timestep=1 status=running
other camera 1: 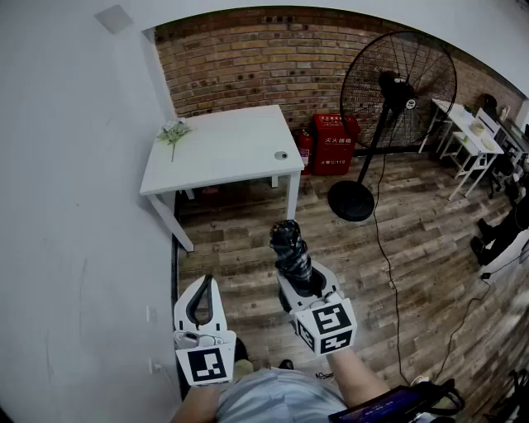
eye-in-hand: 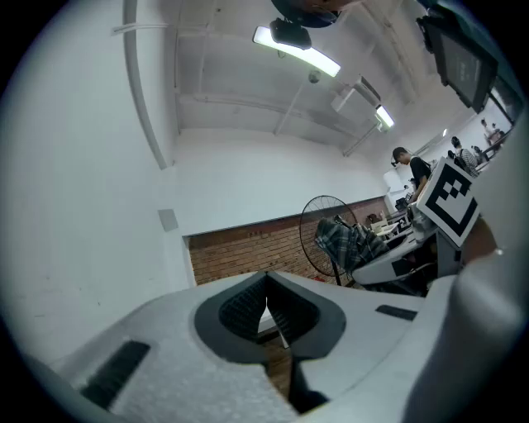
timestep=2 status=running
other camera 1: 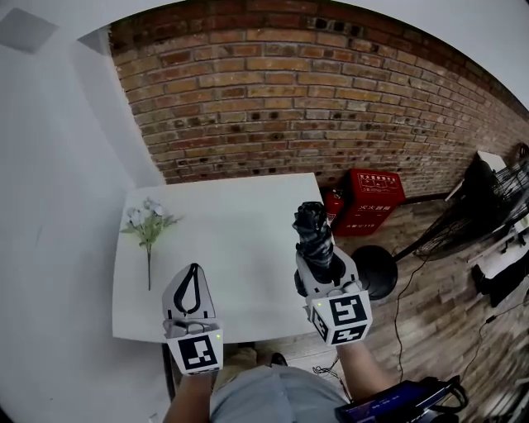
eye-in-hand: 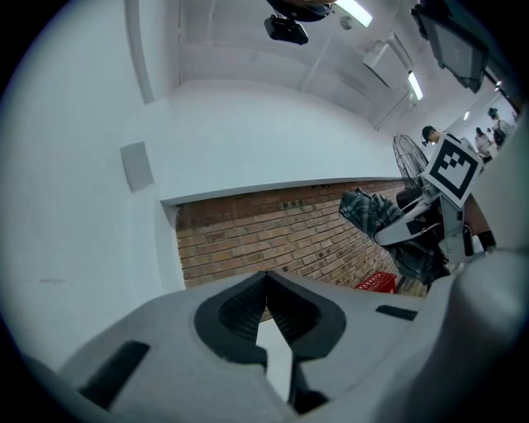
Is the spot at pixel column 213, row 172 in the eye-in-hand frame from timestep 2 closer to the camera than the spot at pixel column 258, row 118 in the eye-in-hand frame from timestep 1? yes
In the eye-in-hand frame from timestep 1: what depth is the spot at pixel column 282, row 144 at about 219 cm
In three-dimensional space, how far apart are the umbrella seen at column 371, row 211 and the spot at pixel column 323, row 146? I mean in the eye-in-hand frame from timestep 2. about 110 cm
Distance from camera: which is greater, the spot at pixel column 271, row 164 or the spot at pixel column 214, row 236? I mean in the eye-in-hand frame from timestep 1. the spot at pixel column 271, row 164
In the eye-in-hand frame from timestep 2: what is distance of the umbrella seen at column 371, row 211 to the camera about 17 cm
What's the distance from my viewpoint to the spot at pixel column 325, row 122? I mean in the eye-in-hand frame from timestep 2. about 126 cm
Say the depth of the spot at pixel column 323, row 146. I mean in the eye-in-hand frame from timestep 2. about 102 cm
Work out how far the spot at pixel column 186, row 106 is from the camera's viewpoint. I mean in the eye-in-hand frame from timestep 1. about 130 cm
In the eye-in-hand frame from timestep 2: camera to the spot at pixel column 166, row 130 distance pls about 67 cm
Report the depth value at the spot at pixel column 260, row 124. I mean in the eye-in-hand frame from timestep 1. about 204 cm
